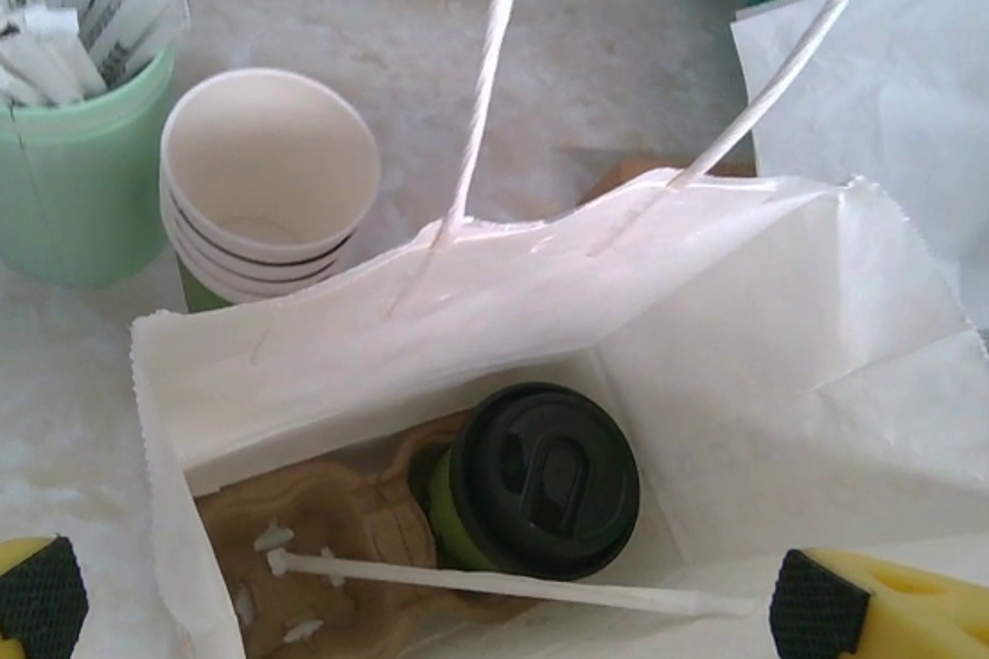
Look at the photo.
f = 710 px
**Question:** How far must I translate sideways so my jaws align with the brown cardboard carrier seen at (318, 588)? (Unit: centimetres) No need to be exact.
**Answer:** 6 to the left

**Question:** In gripper-forward terms, how far away is the brown cardboard carrier seen at (318, 588) from the tips? (Unit: centimetres) No need to be exact. Leave out the unit.
**Answer:** 20

